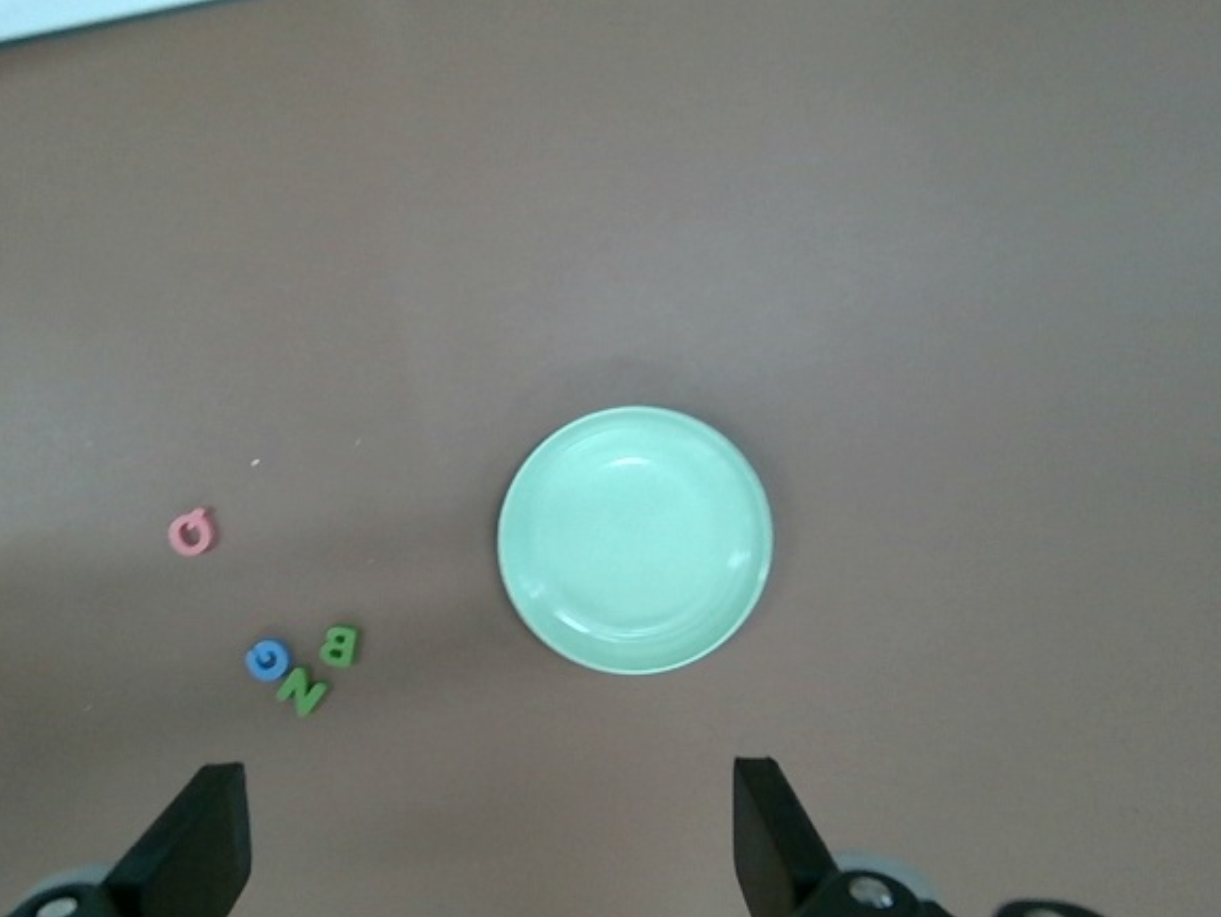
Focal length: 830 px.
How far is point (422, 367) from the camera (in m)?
0.62
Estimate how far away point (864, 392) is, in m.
0.60
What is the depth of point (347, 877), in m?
0.66
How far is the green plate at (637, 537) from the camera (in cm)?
60.4
